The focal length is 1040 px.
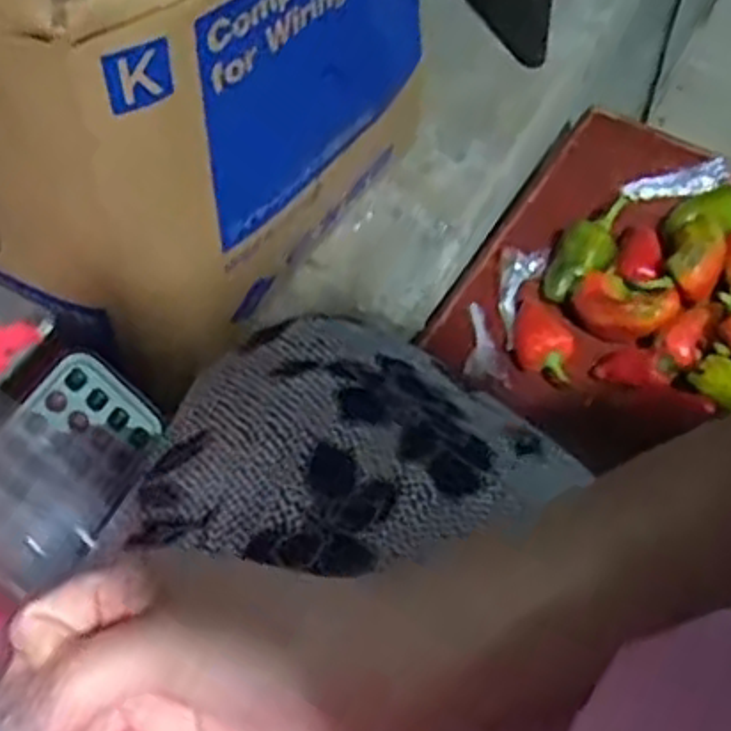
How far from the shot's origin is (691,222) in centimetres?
78.8

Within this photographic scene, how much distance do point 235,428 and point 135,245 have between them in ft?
0.48

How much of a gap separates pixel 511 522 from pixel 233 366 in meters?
0.17

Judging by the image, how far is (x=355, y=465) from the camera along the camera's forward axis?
0.49 metres

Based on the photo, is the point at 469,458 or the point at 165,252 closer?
the point at 469,458

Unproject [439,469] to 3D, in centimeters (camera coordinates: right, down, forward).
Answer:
(3.5, 4.9, 49.5)

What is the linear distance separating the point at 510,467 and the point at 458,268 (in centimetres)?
36.1

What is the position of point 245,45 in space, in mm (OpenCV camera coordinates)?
(-65, -174, 565)

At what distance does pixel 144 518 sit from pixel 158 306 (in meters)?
0.17

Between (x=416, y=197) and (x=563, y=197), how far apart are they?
129 millimetres

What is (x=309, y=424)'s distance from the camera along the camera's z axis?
501 mm

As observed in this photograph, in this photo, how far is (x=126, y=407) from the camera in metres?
0.66

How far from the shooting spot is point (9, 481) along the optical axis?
0.60 m

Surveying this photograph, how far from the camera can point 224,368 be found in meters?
0.56

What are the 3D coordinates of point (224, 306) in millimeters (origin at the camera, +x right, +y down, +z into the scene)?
(-92, -39, 678)

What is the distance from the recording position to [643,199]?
0.87 metres

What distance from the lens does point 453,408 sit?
0.53m

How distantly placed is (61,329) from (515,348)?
1.070ft

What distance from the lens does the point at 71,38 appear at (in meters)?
0.49
